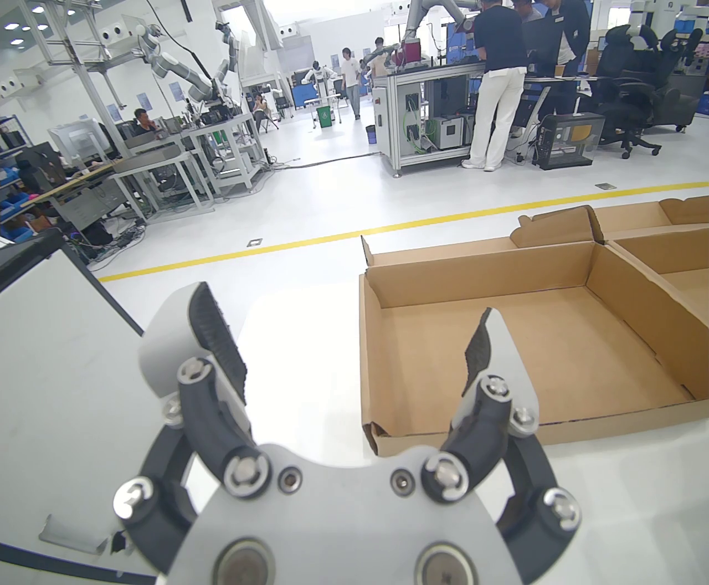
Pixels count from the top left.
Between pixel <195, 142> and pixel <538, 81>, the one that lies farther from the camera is pixel <195, 142>.
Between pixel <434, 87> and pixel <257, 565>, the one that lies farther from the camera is pixel <434, 87>.
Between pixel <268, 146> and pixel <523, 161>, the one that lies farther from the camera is pixel <268, 146>.
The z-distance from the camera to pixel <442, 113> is 2.84m.
